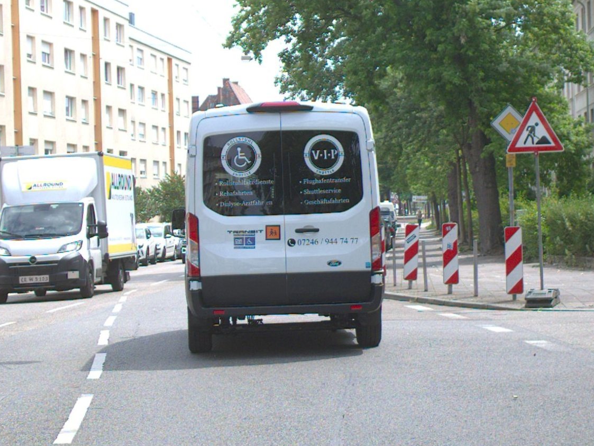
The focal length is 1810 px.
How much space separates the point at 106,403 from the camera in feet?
46.3

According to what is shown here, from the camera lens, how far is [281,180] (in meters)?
17.5

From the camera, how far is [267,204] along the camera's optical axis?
1744cm

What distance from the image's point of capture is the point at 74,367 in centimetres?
1751

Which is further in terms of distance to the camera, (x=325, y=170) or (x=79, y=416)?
(x=325, y=170)

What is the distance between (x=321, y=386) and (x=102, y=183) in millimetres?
24268

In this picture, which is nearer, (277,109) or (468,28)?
(277,109)

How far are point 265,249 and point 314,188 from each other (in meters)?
0.75

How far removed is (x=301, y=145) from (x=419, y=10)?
37.0 meters

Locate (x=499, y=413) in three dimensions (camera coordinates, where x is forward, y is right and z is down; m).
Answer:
(12.86, 1.43, 1.34)

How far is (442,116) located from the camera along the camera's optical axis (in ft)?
217

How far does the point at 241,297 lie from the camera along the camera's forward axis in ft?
55.9

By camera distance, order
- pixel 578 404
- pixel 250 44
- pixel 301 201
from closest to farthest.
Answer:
pixel 578 404 → pixel 301 201 → pixel 250 44

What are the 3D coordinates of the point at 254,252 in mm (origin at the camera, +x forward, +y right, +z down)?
(17369, -404, 285)

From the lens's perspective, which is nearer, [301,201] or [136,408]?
[136,408]

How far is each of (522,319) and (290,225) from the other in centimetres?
648

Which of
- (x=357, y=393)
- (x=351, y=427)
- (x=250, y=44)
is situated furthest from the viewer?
(x=250, y=44)

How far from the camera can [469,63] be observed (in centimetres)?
5253

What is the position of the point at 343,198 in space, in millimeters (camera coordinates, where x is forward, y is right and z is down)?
(17453, 449, -230)

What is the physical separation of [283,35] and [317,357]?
4125cm

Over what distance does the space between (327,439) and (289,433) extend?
0.40m

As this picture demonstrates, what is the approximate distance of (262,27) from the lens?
57808 mm

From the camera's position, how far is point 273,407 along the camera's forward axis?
13515 millimetres
